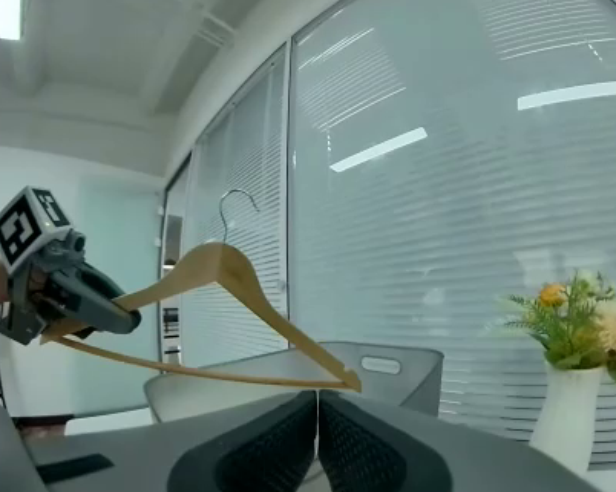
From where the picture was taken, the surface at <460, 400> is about 0.337m away.
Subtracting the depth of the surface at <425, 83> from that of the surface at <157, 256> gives 1.670m.
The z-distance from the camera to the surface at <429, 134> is 0.475m.
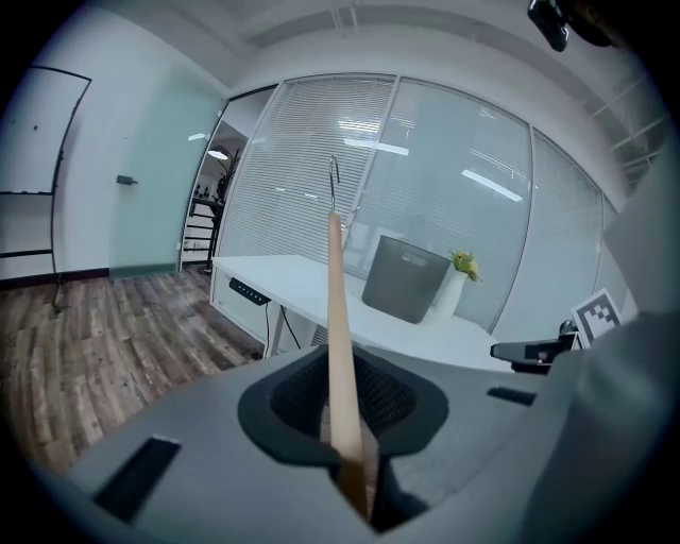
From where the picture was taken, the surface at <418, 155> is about 0.806m away.
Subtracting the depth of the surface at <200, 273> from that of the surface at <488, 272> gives -1.004m.
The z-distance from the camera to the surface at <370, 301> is 0.529m.
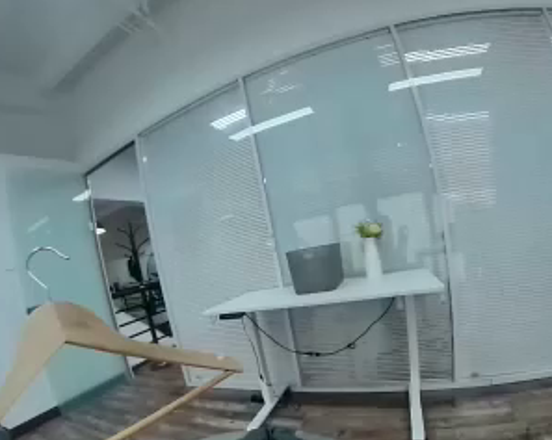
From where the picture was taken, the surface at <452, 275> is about 1.530m away.
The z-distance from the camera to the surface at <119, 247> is 2.967m.
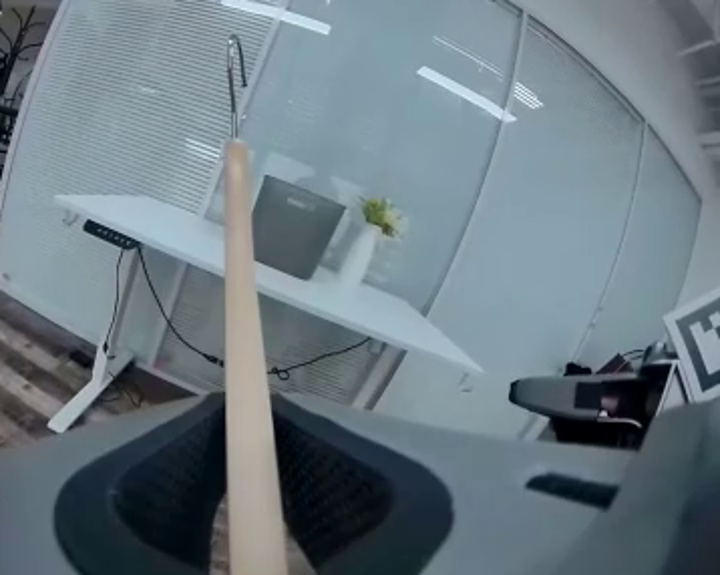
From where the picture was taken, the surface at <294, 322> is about 1.315m away.
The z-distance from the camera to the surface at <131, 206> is 0.726m.
